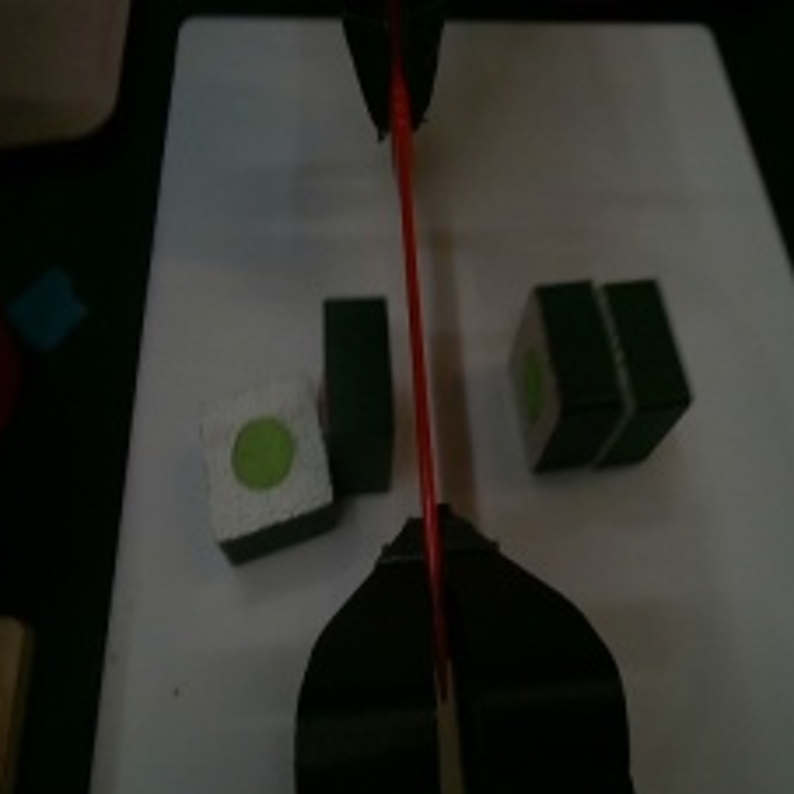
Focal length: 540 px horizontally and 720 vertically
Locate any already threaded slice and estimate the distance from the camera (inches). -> No already threaded slice visible
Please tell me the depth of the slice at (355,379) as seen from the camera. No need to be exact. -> 6 in
